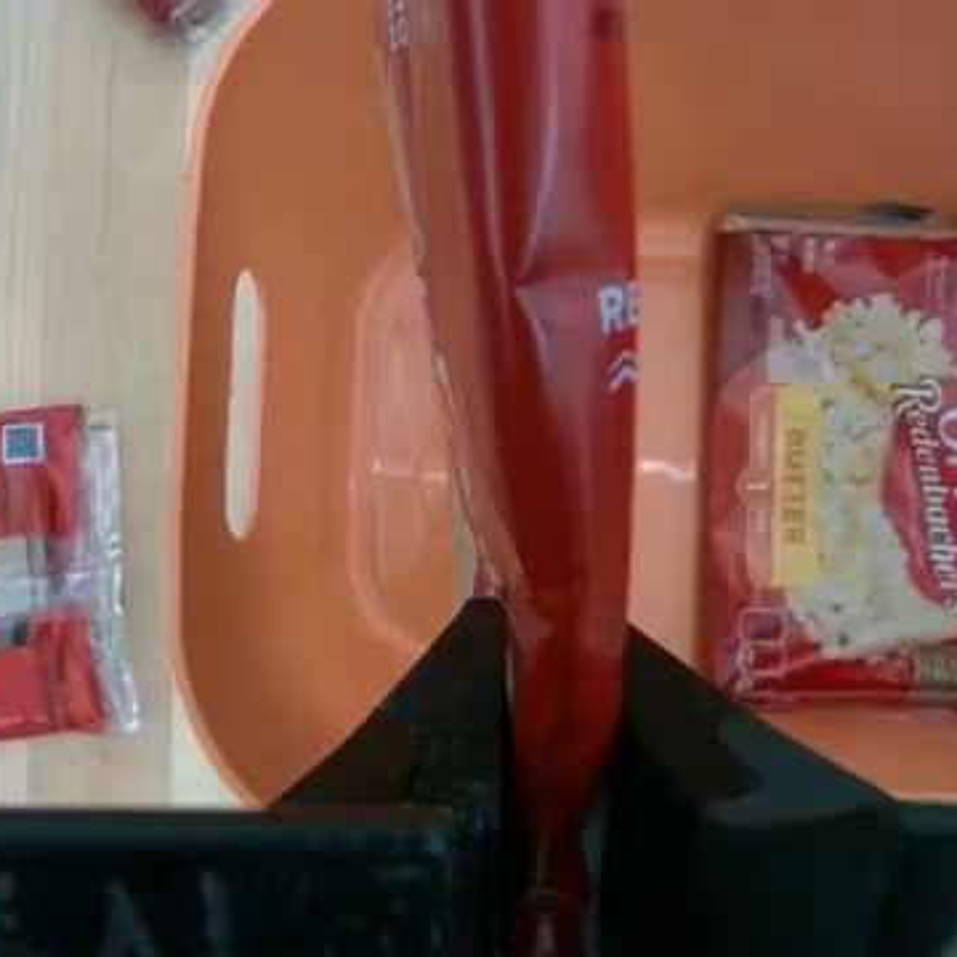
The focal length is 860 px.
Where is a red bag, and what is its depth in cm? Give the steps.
Pixel: (883, 429)
Endpoints: (881, 702), (891, 221)
Size in pixels = √((891 − 881)² + (702 − 221)²) = 481 px
Physical size ≈ 14.4 cm
Depth = focal length × physical size / size in pixels = 860 × 14.4 / 481 = 25.7 cm
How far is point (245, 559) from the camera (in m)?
0.191
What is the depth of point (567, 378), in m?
0.062
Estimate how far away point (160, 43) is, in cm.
28.9
